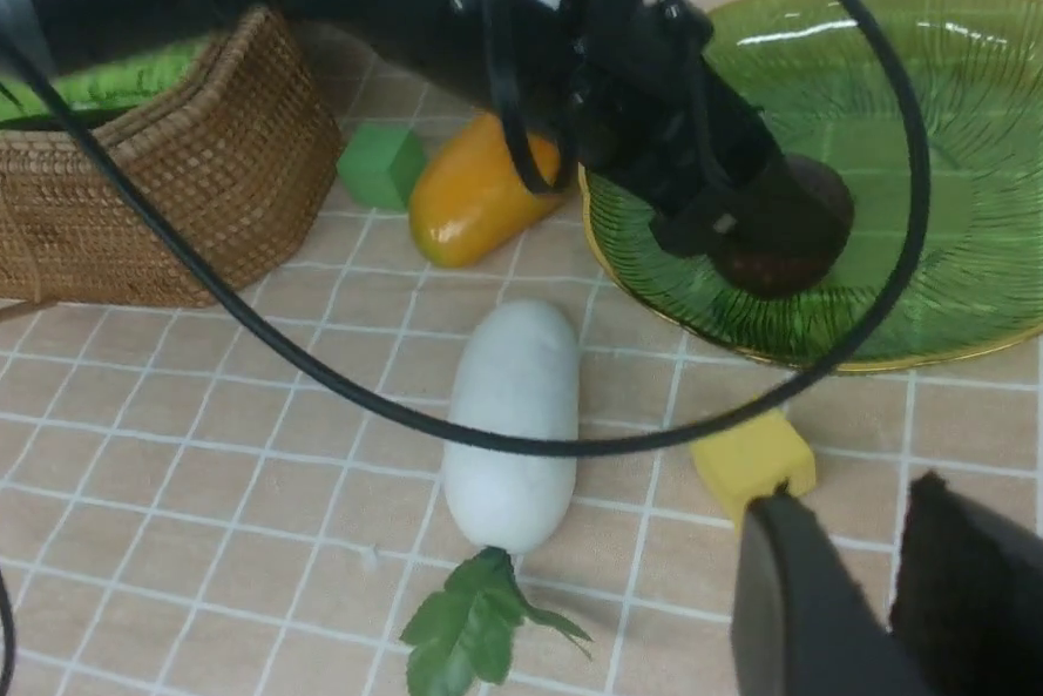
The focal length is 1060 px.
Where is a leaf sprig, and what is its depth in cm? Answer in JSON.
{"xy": [474, 628], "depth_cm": 41.9}
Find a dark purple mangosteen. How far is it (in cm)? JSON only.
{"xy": [779, 274], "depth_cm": 45.5}
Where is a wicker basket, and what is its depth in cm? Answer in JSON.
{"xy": [192, 180], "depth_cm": 53.6}
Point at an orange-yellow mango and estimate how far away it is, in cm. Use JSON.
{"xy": [474, 194], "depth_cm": 52.9}
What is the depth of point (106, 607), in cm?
50.0
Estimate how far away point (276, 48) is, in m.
0.564
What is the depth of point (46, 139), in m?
0.527
